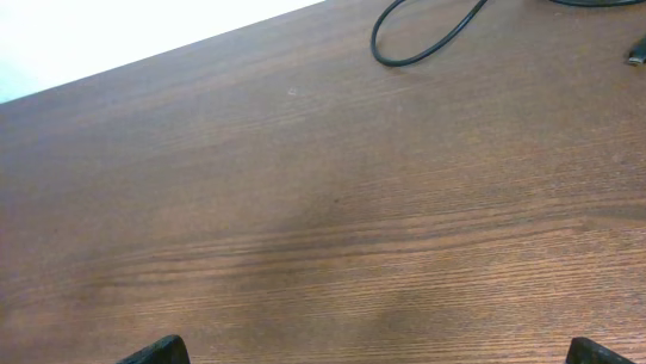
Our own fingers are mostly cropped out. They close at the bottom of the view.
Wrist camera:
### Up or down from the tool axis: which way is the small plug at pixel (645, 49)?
It's up in the gripper's frame.

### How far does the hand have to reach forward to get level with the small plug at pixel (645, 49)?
Something like 258 mm.

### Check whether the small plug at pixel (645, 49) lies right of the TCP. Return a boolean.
True

